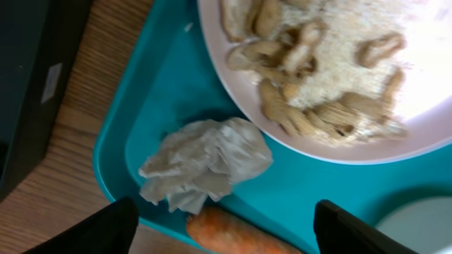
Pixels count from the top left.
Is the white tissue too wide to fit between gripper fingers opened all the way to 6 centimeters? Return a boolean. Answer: false
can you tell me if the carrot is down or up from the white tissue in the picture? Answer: down
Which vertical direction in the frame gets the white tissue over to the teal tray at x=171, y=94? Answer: up
